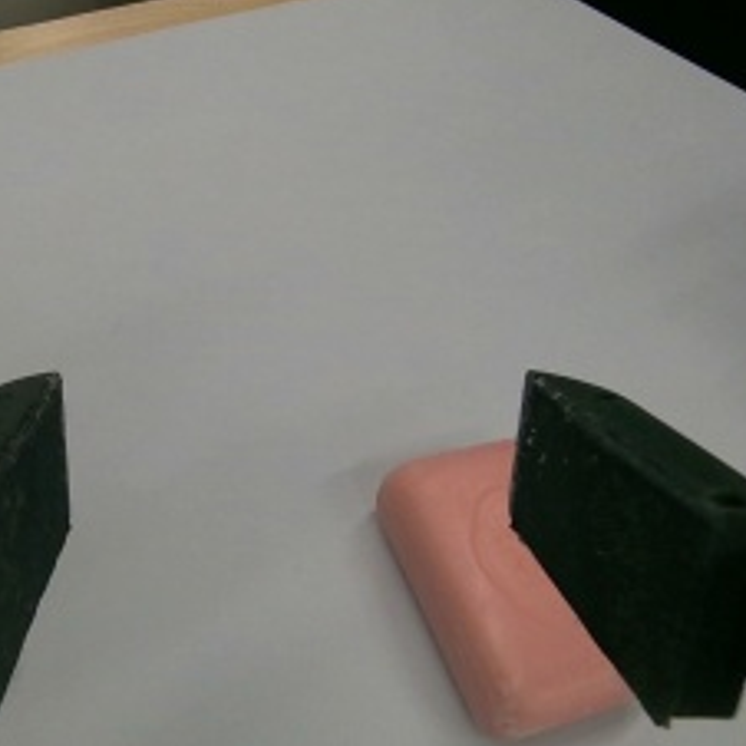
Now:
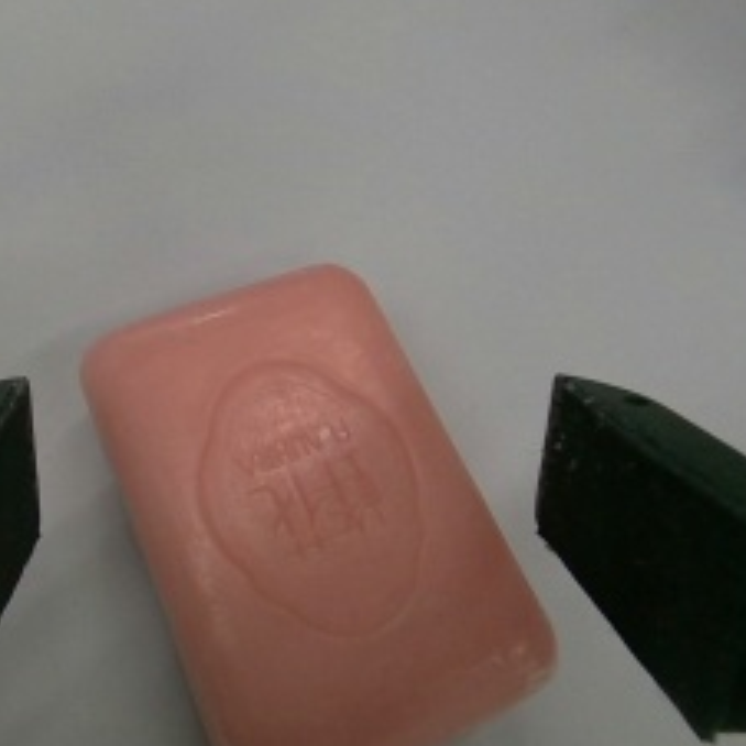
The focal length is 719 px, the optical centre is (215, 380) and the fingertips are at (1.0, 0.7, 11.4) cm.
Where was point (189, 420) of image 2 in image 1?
[463, 509]
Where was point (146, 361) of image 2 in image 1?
[438, 474]
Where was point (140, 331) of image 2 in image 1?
[430, 459]
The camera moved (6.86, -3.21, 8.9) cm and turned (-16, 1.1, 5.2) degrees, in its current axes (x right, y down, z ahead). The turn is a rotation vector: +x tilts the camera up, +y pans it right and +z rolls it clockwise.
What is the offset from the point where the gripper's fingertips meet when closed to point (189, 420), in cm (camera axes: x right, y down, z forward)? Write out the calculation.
Match in image 1: (463, 509)
Lens distortion: small
Corrected for the turn = (463, 509) rotated by (16, -1.1, -5.2) degrees = (448, 285)
Parallax in x = 448 - 189 = 259 px
Pixels from centre = 448 - 215 = 233 px
Depth = (focal length * move right - pixels from centre * move ahead) / parallax = (719 * 6.86 - 233 * 8.9) / 259 = (4932.34 - 2073.7) / 259 = 2858.64 / 259 = 11.0 cm
Right of the camera = (x - centre x) * depth / focal length = (189 - 215) * 11.0 / 719 = -0.4 cm
Down from the camera = (y - centre y) * depth / focal length = (420 - 380) * 11.0 / 719 = 0.6 cm
From the fingertips = (right, down, depth) - fingertips = (-0.4, 0.6, 11.0) - (1.0, 0.7, 11.4) = (-1.4, -0.1, -0.4) cm
Between the fingers? yes
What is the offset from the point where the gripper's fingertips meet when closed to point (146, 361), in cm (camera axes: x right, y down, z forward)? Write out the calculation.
Match in image 1: (438, 474)
Lens distortion: small
Corrected for the turn = (438, 474) rotated by (16, -1.1, -5.2) degrees = (423, 252)
Parallax in x = 423 - 146 = 277 px
Pixels from centre = 423 - 215 = 208 px
Depth = (focal length * move right - pixels from centre * move ahead) / parallax = (719 * 6.86 - 208 * 8.9) / 277 = (4932.34 - 1851.2) / 277 = 3081.14 / 277 = 11.1 cm
Right of the camera = (x - centre x) * depth / focal length = (146 - 215) * 11.1 / 719 = -1.1 cm
Down from the camera = (y - centre y) * depth / focal length = (361 - 380) * 11.1 / 719 = -0.3 cm
From the fingertips = (right, down, depth) - fingertips = (-1.1, -0.3, 11.1) - (1.0, 0.7, 11.4) = (-2.1, -1.0, -0.3) cm
Between the fingers? maybe
